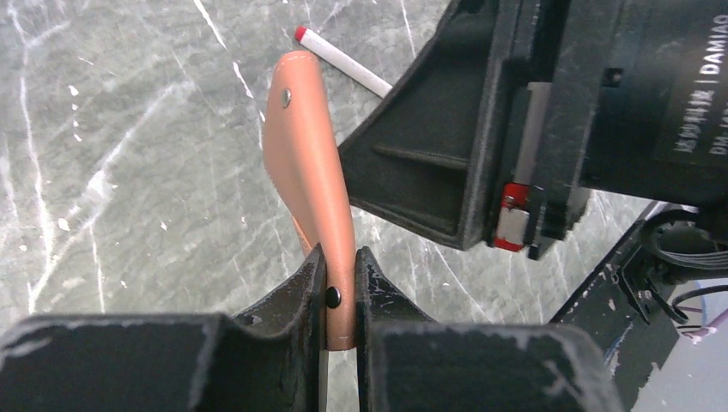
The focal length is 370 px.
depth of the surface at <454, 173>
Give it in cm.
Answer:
11.5 centimetres, roughly.
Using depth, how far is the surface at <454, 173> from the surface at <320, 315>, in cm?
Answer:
Somewhere around 6.1 centimetres.
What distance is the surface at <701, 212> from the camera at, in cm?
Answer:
It's roughly 9.8 centimetres from the lens.
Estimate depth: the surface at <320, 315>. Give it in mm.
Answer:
Depth: 80 millimetres.
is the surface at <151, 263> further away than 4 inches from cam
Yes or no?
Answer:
Yes
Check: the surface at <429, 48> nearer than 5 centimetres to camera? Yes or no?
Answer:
No
